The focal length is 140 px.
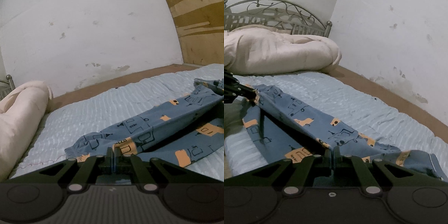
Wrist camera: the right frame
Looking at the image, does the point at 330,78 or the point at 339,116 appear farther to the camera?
the point at 330,78

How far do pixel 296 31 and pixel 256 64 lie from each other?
1.230 meters

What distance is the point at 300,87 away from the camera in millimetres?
520

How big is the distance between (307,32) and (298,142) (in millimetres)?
1722

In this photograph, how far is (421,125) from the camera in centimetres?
51.5

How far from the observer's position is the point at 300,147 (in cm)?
20.9

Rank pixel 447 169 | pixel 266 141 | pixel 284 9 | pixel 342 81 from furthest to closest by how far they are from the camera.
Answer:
1. pixel 284 9
2. pixel 342 81
3. pixel 447 169
4. pixel 266 141

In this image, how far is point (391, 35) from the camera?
124.4 centimetres

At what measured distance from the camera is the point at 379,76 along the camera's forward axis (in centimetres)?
143.7

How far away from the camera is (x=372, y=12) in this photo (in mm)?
1305

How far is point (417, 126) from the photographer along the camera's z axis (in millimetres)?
495

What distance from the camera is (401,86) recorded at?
1295 mm

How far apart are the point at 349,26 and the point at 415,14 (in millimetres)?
844

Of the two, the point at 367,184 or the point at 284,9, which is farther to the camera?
the point at 284,9

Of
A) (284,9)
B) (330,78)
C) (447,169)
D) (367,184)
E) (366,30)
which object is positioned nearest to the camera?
(367,184)

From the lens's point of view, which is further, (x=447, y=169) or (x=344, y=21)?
(x=344, y=21)

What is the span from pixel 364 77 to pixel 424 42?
2.546ft

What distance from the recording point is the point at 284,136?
216 millimetres

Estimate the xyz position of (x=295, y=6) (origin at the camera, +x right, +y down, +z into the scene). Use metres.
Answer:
(-0.462, -1.228, 1.229)

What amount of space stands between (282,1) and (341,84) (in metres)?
1.281

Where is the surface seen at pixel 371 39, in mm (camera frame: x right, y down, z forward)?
(406, -820, 1400)

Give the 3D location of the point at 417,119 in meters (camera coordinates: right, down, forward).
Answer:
(0.545, 0.049, 0.819)

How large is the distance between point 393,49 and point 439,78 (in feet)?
1.847
